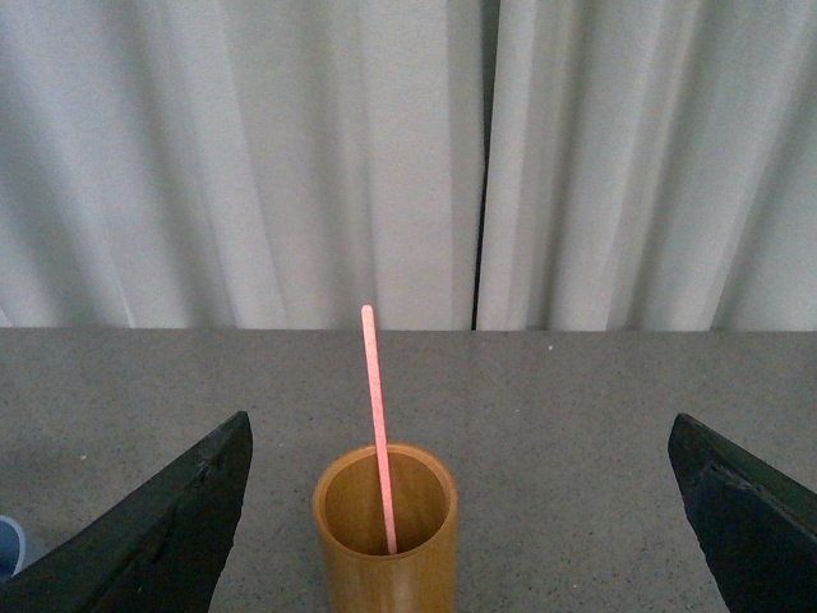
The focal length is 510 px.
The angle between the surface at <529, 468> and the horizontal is 0 degrees.
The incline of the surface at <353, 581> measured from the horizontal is 87 degrees.
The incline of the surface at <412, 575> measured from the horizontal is 85 degrees.
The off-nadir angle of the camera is 61 degrees.
